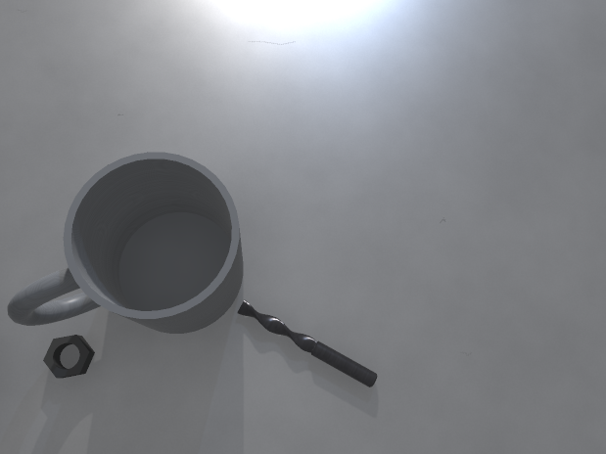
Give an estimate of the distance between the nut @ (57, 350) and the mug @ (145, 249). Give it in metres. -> 0.066 metres
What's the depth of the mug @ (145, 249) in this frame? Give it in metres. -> 0.290 metres
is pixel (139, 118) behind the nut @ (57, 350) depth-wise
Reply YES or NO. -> YES
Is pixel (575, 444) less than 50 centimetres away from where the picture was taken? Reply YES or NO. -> YES
